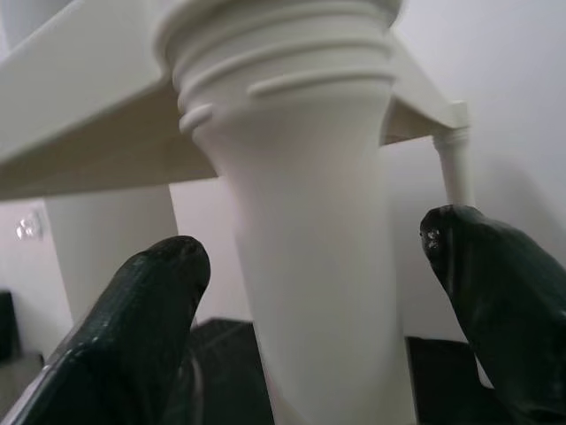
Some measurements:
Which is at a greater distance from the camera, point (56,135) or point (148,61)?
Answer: point (56,135)
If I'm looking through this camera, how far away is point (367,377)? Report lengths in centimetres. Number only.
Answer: 8.4
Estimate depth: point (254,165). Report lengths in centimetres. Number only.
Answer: 7.1
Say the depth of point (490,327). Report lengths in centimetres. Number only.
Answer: 7.0
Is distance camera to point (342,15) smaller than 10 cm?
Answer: Yes
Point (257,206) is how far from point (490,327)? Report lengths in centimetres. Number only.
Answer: 5.2
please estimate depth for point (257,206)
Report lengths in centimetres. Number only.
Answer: 7.5
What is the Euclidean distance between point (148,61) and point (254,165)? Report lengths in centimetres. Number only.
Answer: 3.5
